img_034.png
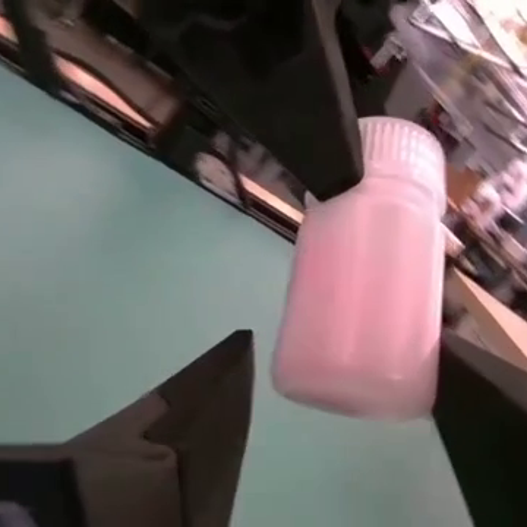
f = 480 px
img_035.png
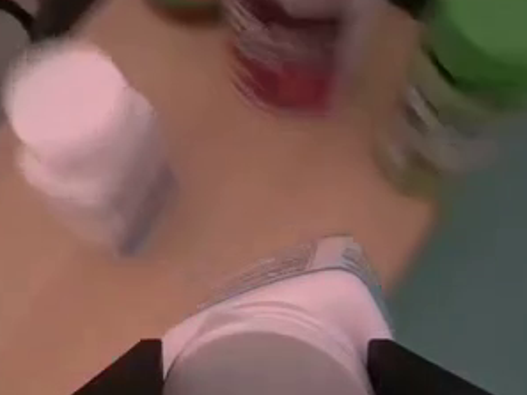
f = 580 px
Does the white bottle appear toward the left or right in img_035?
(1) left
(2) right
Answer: (1) left
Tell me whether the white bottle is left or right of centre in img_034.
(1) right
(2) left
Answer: (1) right
